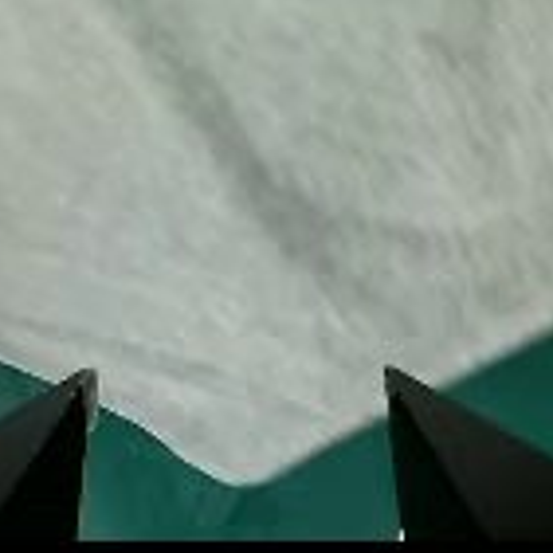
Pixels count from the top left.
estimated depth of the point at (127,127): 28.3 cm
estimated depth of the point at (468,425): 14.0 cm
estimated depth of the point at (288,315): 29.0 cm
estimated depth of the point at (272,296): 28.9 cm
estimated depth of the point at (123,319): 32.1 cm
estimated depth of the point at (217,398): 32.0 cm
